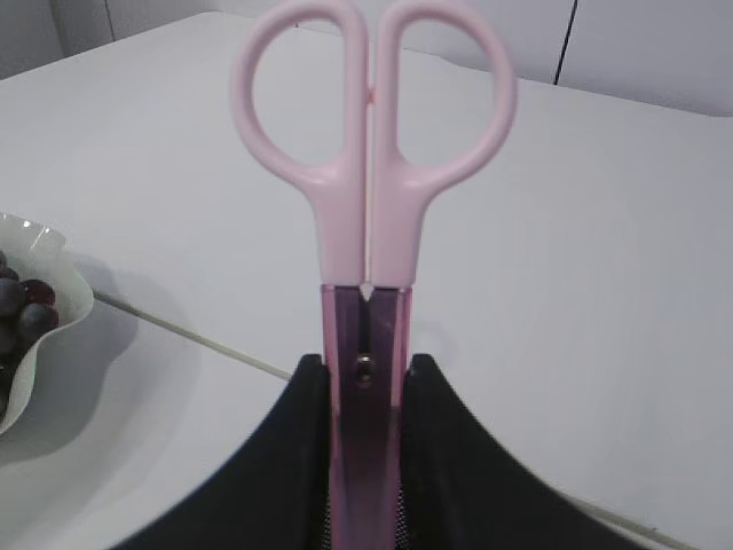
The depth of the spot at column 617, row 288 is 40.2 centimetres.
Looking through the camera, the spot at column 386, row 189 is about 10.0 centimetres away.
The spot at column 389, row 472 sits 11.1 centimetres from the camera.
